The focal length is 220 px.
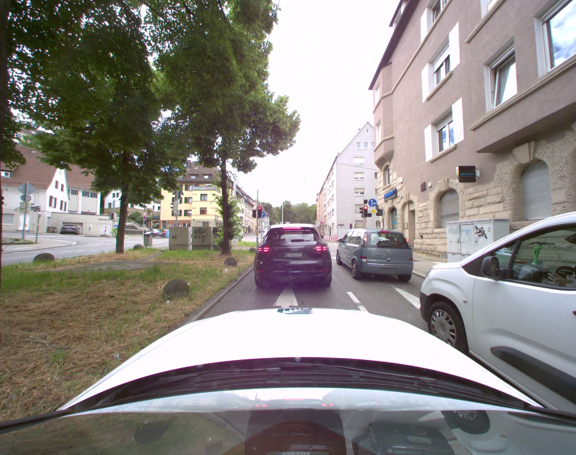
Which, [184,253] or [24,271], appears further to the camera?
[184,253]

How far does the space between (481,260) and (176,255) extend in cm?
1021

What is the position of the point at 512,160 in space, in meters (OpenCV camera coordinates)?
(6.90, -2.03, 6.76)

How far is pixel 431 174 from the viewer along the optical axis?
10861 mm

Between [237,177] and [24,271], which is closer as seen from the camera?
[24,271]

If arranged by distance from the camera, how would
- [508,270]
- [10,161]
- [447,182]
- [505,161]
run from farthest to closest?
[447,182]
[505,161]
[10,161]
[508,270]

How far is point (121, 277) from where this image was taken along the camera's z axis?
4.97m

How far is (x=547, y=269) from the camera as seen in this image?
1.86 meters

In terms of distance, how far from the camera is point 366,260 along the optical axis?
6239 millimetres

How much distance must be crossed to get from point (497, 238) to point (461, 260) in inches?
19.5

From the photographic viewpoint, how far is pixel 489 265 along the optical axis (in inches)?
85.5

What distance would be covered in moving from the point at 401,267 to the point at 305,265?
3.05m

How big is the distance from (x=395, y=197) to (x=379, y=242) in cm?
959

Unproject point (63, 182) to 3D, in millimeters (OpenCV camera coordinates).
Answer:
(-38870, -7344, 36726)

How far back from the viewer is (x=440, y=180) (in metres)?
9.96

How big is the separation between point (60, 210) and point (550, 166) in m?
54.4

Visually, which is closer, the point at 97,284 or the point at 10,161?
the point at 10,161

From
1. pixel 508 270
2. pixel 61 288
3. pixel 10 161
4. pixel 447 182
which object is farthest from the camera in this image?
pixel 447 182

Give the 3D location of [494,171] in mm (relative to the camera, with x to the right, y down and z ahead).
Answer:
(6944, -1856, 7407)

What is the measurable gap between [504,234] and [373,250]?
4189 millimetres

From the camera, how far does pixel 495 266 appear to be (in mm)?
2105

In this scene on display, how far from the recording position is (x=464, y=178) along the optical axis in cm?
809

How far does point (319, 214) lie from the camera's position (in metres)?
64.6
